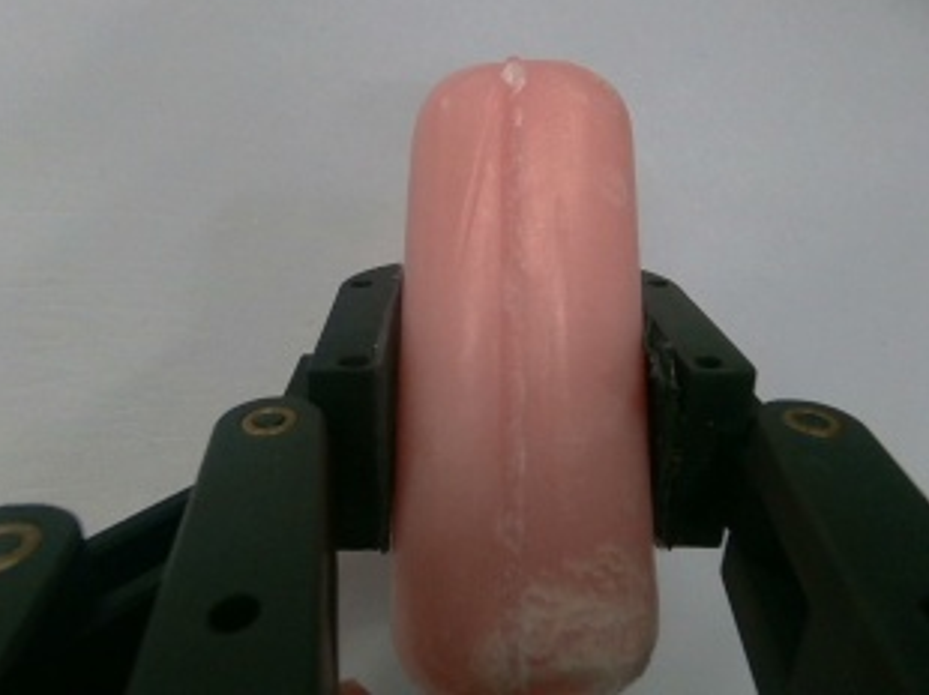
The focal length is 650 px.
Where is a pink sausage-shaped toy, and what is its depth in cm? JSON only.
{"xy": [525, 582], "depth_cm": 7.4}
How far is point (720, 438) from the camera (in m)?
0.079
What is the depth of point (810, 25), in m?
0.164
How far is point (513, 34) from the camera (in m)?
0.148
